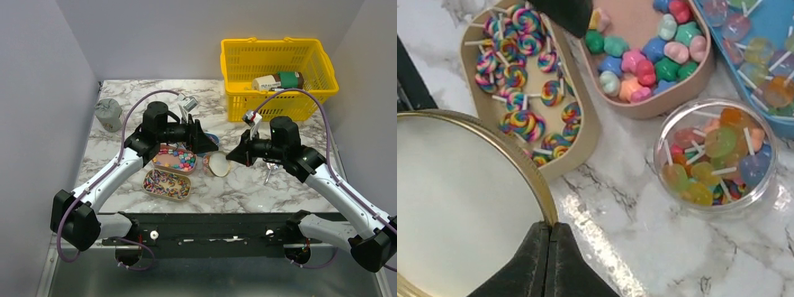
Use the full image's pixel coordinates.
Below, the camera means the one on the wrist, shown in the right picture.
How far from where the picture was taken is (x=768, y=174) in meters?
0.303

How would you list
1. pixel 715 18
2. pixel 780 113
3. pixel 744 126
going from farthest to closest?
pixel 715 18 → pixel 780 113 → pixel 744 126

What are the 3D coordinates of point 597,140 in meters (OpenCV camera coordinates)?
(0.002, -0.007, 0.413)

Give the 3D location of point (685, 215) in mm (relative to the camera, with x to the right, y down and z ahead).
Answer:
(73, 56, 364)

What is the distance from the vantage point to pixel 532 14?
1.435 feet

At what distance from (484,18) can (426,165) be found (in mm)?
338

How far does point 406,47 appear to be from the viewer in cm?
55.3

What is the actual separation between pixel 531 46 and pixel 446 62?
12.6cm

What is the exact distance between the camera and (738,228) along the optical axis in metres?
0.347

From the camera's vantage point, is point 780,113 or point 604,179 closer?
point 780,113

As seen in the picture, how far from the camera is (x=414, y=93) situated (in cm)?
52.6

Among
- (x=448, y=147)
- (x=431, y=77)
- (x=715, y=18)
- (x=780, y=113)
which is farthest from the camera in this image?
(x=431, y=77)

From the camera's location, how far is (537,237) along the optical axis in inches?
4.92

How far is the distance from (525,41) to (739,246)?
0.281m

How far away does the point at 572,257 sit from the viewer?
10.8cm

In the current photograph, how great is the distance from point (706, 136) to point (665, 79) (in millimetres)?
85

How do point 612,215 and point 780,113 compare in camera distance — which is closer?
point 780,113

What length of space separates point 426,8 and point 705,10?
0.356 meters

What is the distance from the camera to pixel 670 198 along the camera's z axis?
371 mm

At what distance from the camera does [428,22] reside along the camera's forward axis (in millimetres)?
548

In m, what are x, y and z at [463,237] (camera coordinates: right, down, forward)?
(-0.049, 0.033, 0.160)

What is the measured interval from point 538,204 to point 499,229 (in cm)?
2.1

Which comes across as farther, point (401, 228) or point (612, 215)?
point (612, 215)
